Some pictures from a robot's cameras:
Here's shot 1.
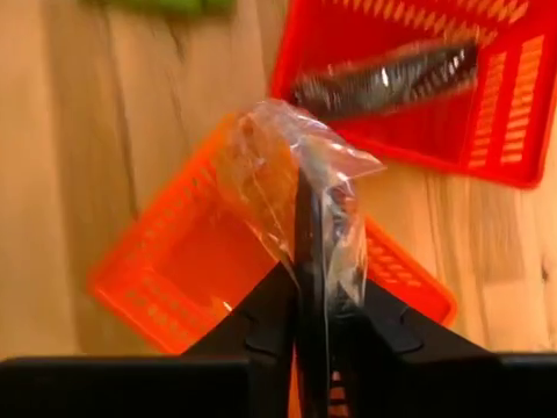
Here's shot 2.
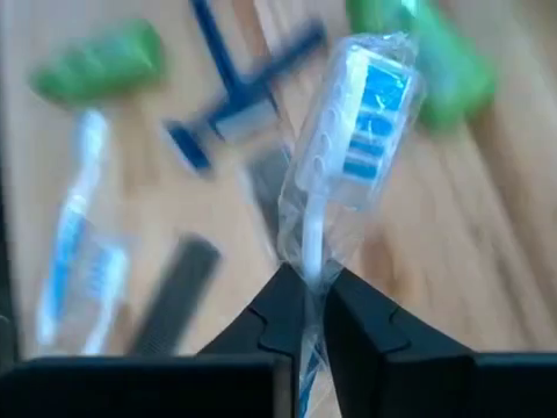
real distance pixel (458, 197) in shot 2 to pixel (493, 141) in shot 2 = 34 millimetres
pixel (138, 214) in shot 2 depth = 248 millimetres
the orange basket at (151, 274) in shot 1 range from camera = 212 millimetres
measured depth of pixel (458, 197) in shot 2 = 188 millimetres
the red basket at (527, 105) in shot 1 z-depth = 203 millimetres
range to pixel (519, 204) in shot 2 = 179 millimetres
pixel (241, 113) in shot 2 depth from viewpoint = 237 millimetres
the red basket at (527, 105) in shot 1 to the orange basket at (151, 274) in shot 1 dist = 228 millimetres
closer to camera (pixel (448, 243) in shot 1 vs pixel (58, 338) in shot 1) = pixel (58, 338) in shot 1
